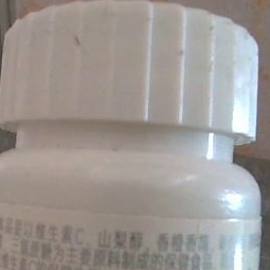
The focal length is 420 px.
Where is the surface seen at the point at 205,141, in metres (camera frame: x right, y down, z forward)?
(0.009, 0.001, 0.055)

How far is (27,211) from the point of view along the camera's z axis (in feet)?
0.162

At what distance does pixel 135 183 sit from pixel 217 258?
14 millimetres

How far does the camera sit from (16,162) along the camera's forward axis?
0.173ft

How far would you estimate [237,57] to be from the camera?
0.057 m

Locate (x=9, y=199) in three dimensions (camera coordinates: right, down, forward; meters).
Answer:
(-0.016, 0.008, 0.051)

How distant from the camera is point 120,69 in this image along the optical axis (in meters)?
0.050

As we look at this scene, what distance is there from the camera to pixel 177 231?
0.048 m

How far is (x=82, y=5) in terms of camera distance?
53 mm

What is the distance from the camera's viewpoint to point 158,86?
5.1 cm

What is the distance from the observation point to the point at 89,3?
2.06 inches

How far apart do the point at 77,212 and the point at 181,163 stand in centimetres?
1.4

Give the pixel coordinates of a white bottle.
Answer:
(123, 212)
